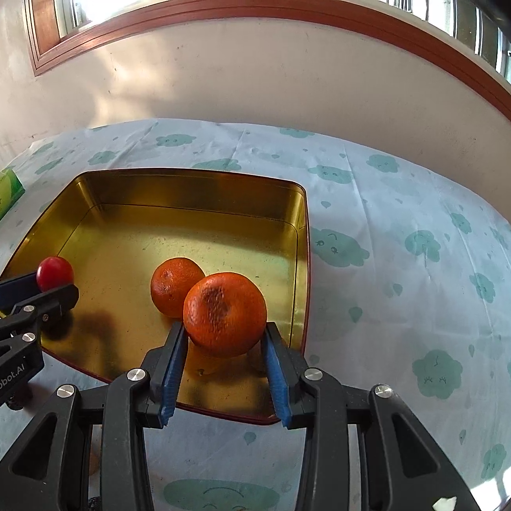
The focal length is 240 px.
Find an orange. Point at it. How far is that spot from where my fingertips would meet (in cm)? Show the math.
Where the fingertips would meet: pixel (225, 333), depth ≈ 12.9 cm
Orange: pixel (223, 307), depth ≈ 10.2 cm
Ahead = object depth − fingertip depth = 10.2 − 12.9 = -2.7 cm
Right of the fingertips ≈ -0.1 cm
Down from the fingertips ≈ -1.9 cm
Straight-line distance = √(ahead² + right² + down²) = √((-2.7)² + (-0.1)² + (-1.9)²) = 3.3 cm
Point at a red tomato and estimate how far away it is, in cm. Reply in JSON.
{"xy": [55, 272], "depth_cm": 14.1}
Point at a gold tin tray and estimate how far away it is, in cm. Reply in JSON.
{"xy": [116, 224], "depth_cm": 23.6}
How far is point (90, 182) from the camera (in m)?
0.23
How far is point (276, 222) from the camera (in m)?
0.22
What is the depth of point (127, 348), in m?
0.16
